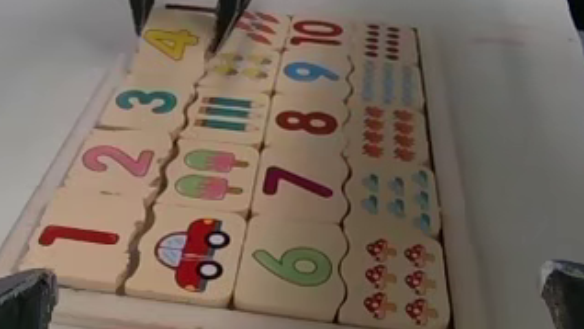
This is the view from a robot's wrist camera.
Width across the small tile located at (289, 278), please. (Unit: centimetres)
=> ~3 cm.
